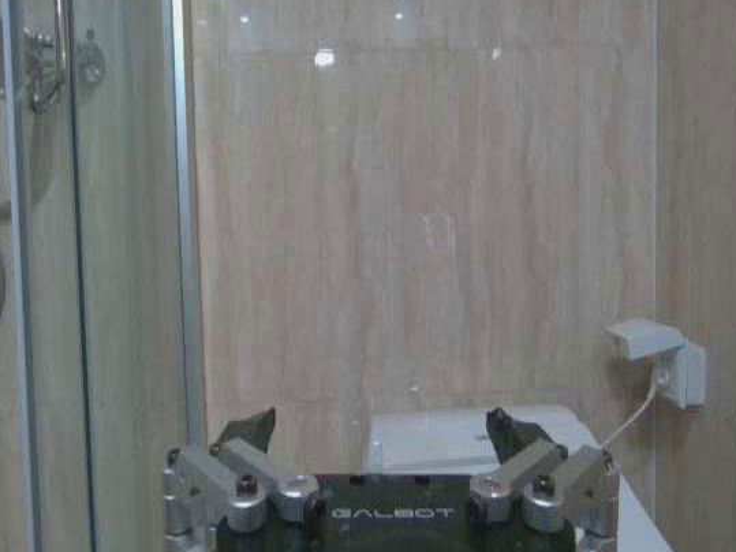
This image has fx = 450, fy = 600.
In the depth comparison of the spot at (x=720, y=168) and the spot at (x=571, y=93), the closer one is the spot at (x=720, y=168).
The spot at (x=246, y=178) appears at a camera distance of 1.053 metres.
Measured from the camera, the spot at (x=634, y=127) is 1.057 metres away.
From the viewpoint of this photo, the spot at (x=682, y=388) is 0.936 metres away.
The z-distance from the camera to the spot at (x=691, y=435) is 0.963 metres.
The Euclidean distance from the spot at (x=571, y=93) to the spot at (x=691, y=435) measures 0.629 metres.
Along the camera's viewing axis, the spot at (x=264, y=247) is 1.050 metres out.
Measured point to point, the spot at (x=246, y=178) and the spot at (x=634, y=127) are 0.923 metres apart.
